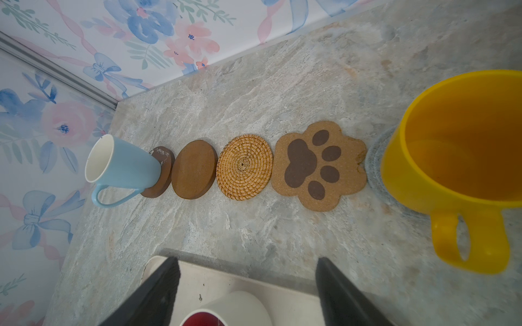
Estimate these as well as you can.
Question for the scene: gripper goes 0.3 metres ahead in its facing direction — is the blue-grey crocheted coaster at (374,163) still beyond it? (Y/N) N
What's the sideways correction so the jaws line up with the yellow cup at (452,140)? 0.205 metres to the right
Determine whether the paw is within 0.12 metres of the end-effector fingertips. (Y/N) N
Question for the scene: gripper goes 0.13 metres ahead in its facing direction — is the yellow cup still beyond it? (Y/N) N
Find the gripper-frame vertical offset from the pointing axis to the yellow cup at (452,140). 0.025 metres up
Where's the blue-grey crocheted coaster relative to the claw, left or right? right
